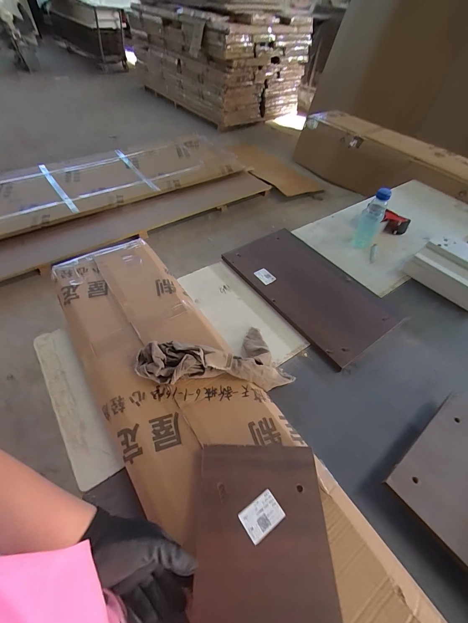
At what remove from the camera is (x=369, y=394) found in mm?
632

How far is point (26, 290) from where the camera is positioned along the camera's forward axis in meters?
1.667

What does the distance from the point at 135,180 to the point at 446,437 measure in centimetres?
258.5

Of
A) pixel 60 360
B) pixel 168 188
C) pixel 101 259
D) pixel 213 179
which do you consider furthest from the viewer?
pixel 213 179

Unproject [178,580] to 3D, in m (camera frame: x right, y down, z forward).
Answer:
(-0.075, 0.366, 0.382)

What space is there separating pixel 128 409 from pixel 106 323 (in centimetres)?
21.9

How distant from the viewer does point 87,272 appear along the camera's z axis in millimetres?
740

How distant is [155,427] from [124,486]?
0.111m

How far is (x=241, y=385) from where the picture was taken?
568mm

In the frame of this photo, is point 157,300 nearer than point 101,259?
Yes

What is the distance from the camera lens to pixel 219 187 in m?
2.625

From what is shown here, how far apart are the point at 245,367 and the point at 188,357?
11.7 centimetres

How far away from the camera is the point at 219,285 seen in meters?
0.831

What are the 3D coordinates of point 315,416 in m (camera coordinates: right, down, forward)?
(0.177, 0.229, 0.615)

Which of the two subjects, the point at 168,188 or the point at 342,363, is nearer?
the point at 342,363

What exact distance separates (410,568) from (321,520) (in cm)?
20.2

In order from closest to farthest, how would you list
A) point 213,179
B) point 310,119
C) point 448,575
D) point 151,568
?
1. point 151,568
2. point 448,575
3. point 310,119
4. point 213,179

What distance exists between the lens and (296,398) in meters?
0.637

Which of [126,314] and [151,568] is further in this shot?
[126,314]

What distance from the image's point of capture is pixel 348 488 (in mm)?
540

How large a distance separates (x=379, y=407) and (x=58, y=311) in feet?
5.603

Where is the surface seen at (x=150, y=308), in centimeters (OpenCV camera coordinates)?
(-20.2, -0.8, 68.6)

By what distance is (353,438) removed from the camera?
0.583m
